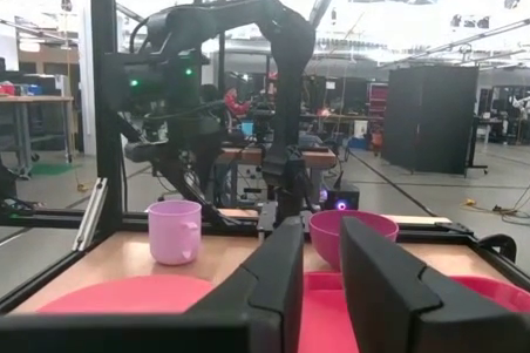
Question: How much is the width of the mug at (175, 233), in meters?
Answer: 0.083 meters.

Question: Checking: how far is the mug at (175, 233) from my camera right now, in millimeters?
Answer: 617 millimeters.

